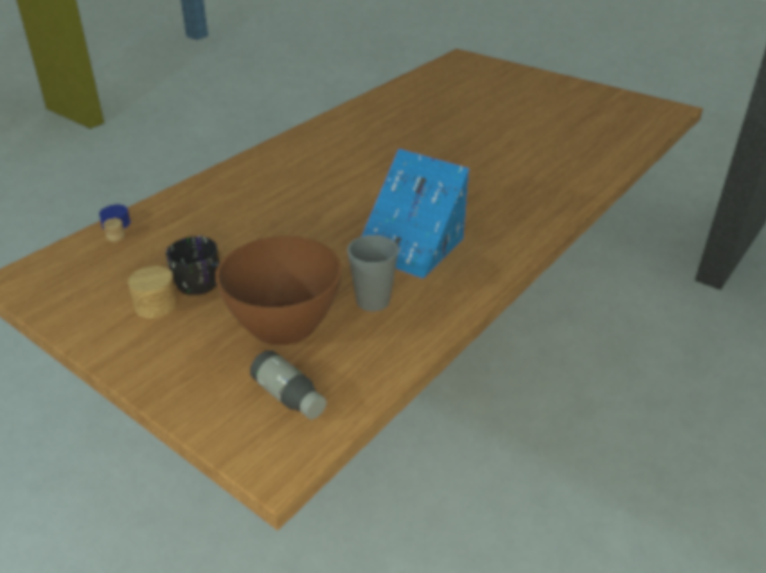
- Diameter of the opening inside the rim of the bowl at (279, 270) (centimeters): 16 cm
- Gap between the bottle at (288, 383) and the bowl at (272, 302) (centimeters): 3 cm
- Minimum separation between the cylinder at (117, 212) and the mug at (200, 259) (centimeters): 18 cm
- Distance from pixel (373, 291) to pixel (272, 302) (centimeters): 15 cm
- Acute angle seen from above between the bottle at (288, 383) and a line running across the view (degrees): 45 degrees
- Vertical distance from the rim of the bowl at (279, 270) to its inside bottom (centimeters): 9 cm
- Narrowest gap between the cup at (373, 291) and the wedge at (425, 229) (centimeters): 6 cm
